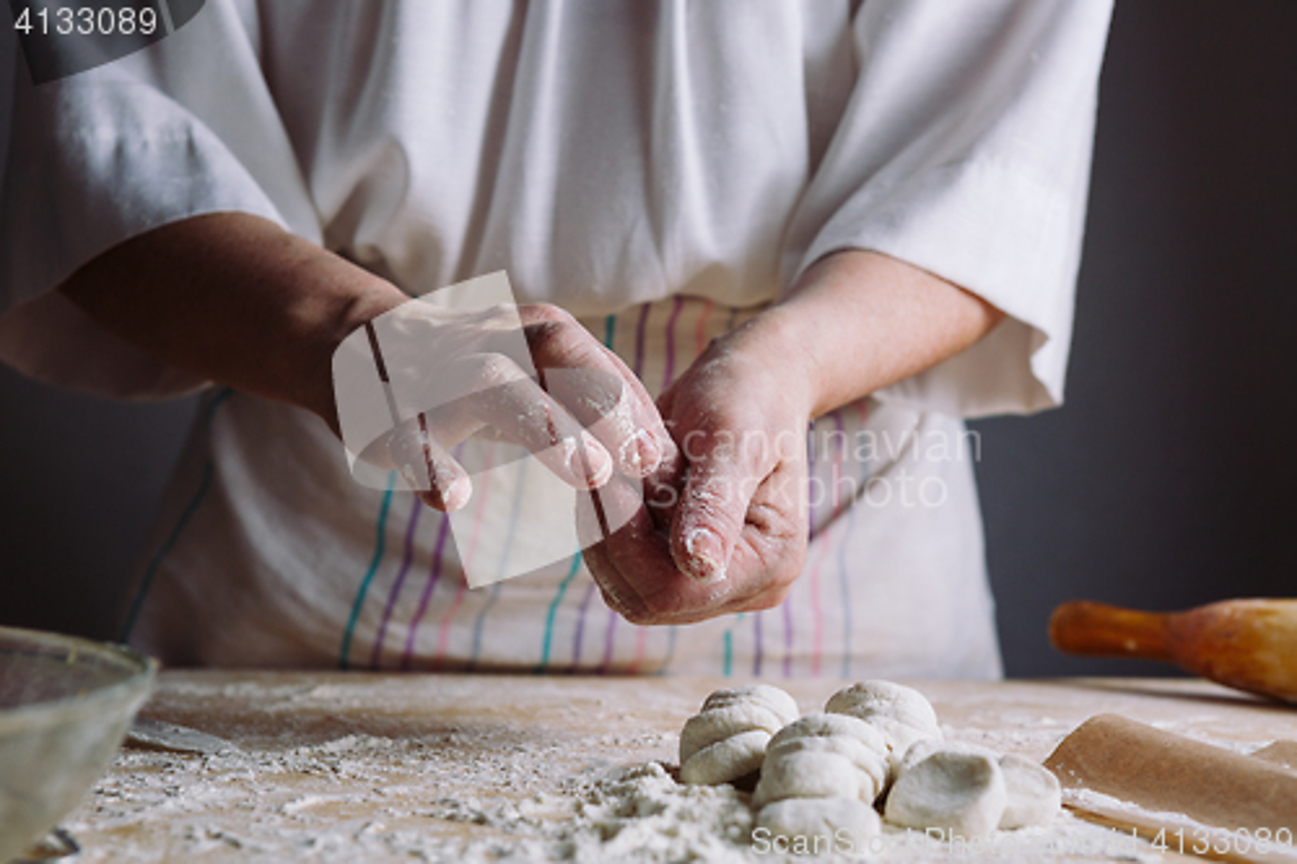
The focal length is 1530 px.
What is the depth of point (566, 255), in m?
1.12
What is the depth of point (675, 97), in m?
1.11
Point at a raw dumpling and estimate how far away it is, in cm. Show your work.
Position in the image: (732, 732)
Edge pixels: (680, 777), (782, 691)
Apparent size = sqrt((782 - 680)^2 + (777 - 691)^2) = 133 px
Real size: about 6.5 cm
Depth = focal length * real size / apparent size = 1530 * 6.5 / 133 = 74.8 cm
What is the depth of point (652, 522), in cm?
85.6
